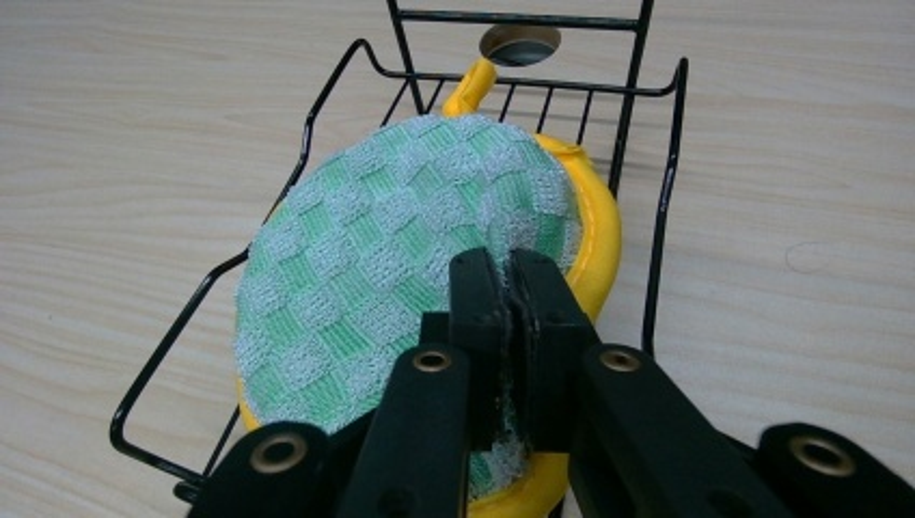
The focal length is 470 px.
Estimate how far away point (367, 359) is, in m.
0.104
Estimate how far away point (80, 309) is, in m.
0.234
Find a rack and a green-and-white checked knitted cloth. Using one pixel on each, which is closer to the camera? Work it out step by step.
Rack: at (624, 24), depth ≈ 18.1 cm
Green-and-white checked knitted cloth: at (449, 186), depth ≈ 12.4 cm
Comparison: 12.4 < 18.1
Closer: green-and-white checked knitted cloth
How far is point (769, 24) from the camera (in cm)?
26.1
